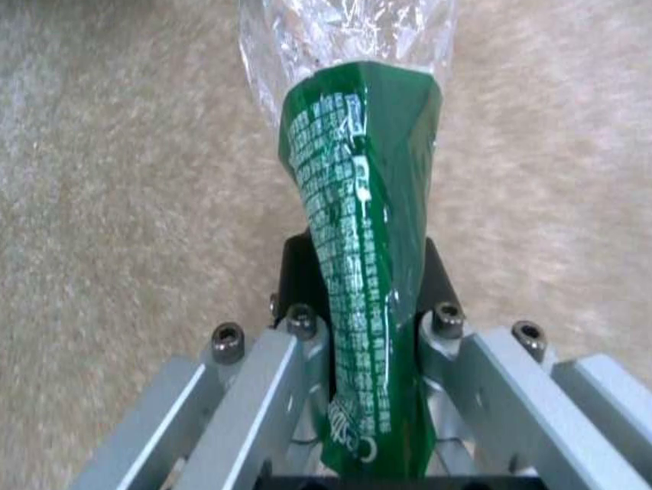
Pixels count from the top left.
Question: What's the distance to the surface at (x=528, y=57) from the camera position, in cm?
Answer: About 34.0 centimetres

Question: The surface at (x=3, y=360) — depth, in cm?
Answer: About 22.5 centimetres

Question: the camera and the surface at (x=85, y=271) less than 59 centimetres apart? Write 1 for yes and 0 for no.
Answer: 1

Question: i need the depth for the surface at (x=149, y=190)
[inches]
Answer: About 10.6 inches

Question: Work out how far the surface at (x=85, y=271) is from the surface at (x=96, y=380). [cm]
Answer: About 5.8 centimetres

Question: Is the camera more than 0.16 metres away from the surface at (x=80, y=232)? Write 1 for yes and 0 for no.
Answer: 1

